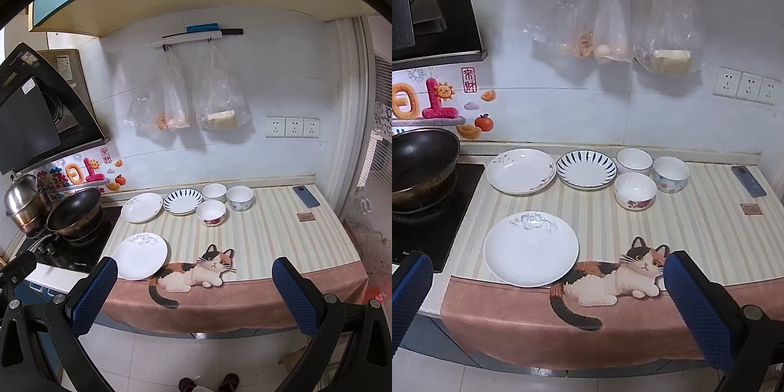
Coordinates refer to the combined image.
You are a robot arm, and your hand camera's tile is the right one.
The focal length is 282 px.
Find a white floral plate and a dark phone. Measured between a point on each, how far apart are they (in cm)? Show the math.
White floral plate: at (520, 172), depth ~ 87.4 cm
Dark phone: at (748, 181), depth ~ 80.2 cm
Gap across the image ~ 79.0 cm
Depth gap = 87.4 - 80.2 = 7.2 cm
Distance = sqrt(gap across the image**2 + depth gap**2) = sqrt(79.0**2 + 7.2**2) = 79.3 cm
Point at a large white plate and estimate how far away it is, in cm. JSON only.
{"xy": [530, 248], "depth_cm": 64.1}
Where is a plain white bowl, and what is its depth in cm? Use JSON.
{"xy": [634, 161], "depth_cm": 80.8}
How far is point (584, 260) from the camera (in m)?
0.614
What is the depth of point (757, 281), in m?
0.511
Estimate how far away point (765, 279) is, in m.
0.512
